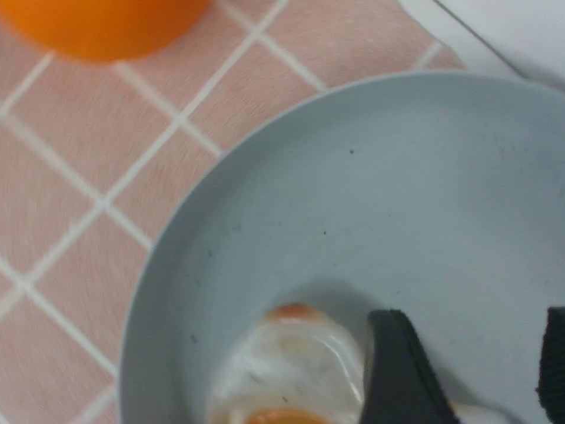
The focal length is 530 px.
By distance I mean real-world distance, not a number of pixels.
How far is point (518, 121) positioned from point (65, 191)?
6.05 inches

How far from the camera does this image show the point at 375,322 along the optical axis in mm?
106

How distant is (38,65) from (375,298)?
0.141 meters

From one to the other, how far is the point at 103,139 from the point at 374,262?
10.2 centimetres

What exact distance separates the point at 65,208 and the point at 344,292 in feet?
0.329

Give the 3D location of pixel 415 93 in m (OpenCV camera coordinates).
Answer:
(0.043, -0.038, 0.175)

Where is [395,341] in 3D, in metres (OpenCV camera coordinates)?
(0.021, 0.024, 0.098)

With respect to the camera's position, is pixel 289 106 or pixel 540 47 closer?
pixel 540 47

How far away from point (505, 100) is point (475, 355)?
3.29 inches

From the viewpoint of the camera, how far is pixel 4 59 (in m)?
0.184

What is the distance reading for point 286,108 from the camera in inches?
7.24

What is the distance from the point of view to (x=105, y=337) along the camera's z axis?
18.0 cm

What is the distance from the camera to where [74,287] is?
0.181 metres

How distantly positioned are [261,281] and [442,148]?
0.075m

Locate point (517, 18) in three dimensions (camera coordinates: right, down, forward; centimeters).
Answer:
(6.8, -5.7, 16.1)

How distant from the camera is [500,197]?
0.596ft

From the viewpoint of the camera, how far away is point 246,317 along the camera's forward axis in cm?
18.0

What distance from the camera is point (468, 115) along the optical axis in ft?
0.589

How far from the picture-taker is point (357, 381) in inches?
6.78
